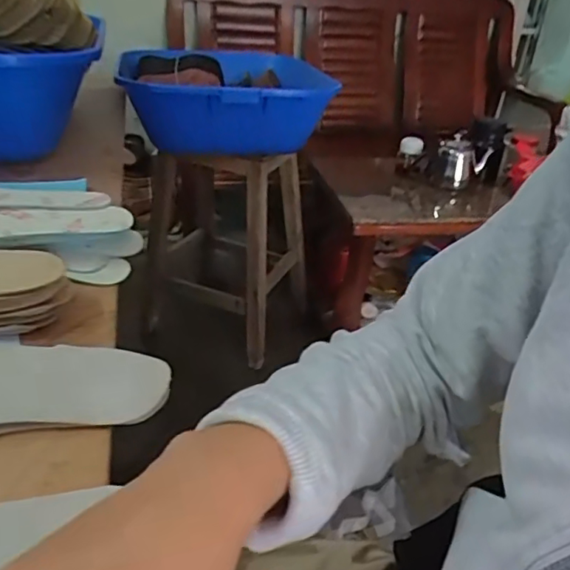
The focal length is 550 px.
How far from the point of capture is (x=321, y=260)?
4.934ft

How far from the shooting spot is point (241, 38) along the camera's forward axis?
7.361 ft

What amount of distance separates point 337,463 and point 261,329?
1158mm

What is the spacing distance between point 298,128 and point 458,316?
97.1 cm

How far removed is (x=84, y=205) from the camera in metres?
0.587

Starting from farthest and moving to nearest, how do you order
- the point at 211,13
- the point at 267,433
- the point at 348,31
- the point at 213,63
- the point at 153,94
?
the point at 348,31 → the point at 211,13 → the point at 213,63 → the point at 153,94 → the point at 267,433

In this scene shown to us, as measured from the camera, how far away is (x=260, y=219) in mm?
1316

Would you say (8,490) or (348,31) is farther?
(348,31)

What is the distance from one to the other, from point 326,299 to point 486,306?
124.5 cm

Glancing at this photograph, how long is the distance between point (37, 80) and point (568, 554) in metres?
0.757

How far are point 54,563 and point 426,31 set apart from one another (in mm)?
2270

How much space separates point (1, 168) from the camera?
823mm

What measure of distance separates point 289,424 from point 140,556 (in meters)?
0.087

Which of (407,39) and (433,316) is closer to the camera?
(433,316)

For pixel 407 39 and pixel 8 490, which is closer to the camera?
pixel 8 490

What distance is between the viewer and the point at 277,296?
1.508 m

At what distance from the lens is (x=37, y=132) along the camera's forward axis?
86.9cm

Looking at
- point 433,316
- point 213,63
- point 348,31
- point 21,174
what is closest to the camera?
point 433,316

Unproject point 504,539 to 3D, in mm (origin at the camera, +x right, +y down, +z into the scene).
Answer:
(96, 111, 242)

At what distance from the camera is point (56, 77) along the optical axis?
0.715 metres

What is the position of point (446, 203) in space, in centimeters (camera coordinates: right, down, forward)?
(42.8, -21.6, 146.6)

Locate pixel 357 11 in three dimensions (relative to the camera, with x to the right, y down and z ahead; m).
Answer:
(0.274, -1.032, 2.087)

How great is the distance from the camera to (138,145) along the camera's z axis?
84.23 inches
